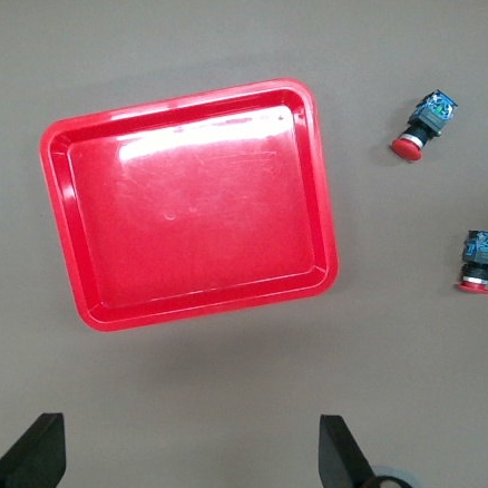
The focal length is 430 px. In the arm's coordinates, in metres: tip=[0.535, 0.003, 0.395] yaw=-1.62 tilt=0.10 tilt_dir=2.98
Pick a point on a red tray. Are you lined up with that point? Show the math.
Red tray: pixel (191, 199)
Going straight down, the gripper lands at: (215, 251)
Error right in the picture ≈ -0.029 m
Error up in the picture ≈ 0.067 m
Picture right, in the arm's axes = (cos(yaw), sin(yaw)) = (cos(-1.62), sin(-1.62)) = (-0.049, -0.999)
Picture up, in the arm's axes = (-sin(yaw), cos(yaw)) = (0.999, -0.049)
Move = error right * picture right + error up * picture up = -0.029 * (-0.049, -0.999) + 0.067 * (0.999, -0.049) = (0.068, 0.026) m
Goal = tip + move = (0.535, 0.003) + (0.068, 0.026) = (0.603, 0.029) m
Length of the move = sqrt(0.068^2 + 0.026^2) = 0.073 m
Lined up (within 0.02 m)? 0.073 >= 0.02, so no
